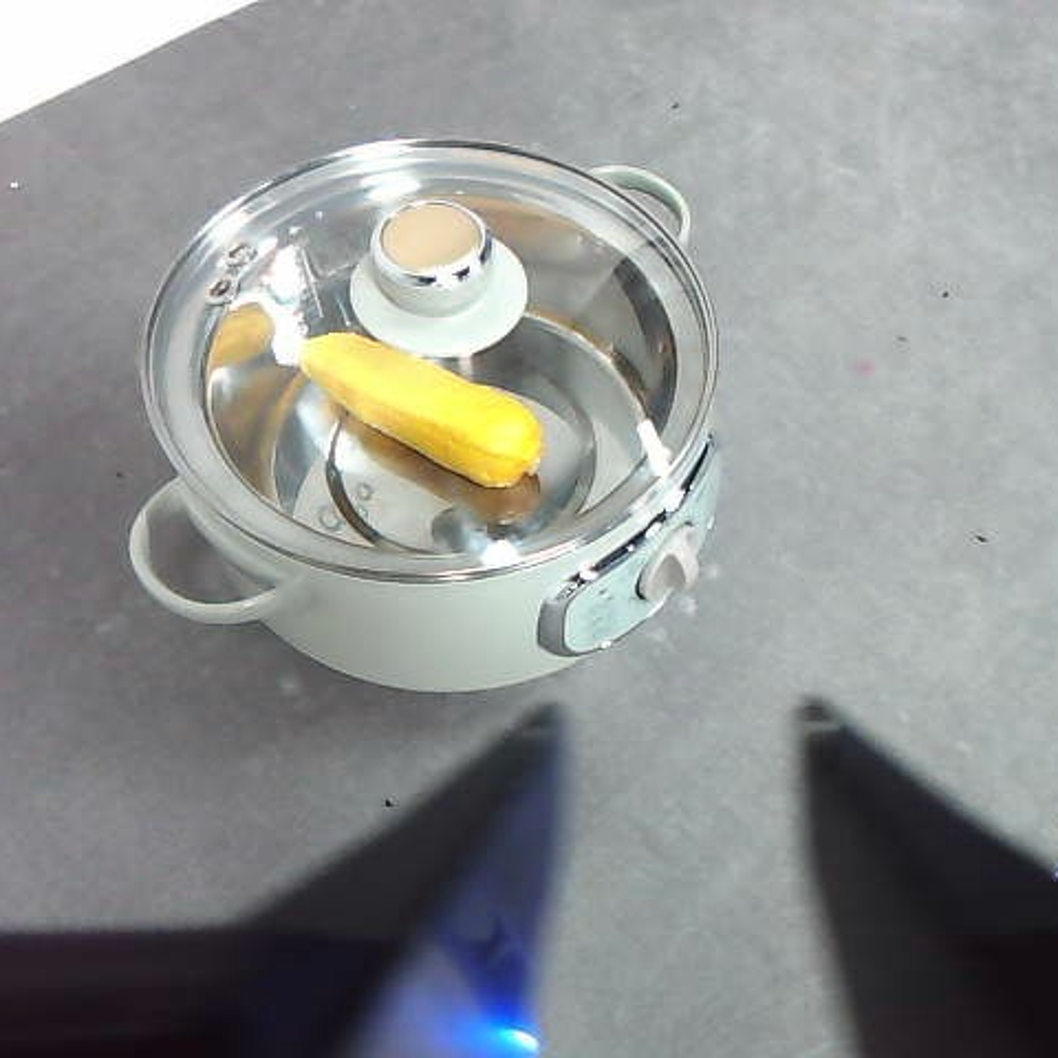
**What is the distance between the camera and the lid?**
About 40.5 cm.

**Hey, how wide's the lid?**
About 23.8 cm.

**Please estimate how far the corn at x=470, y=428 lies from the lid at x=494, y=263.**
About 9.0 cm.

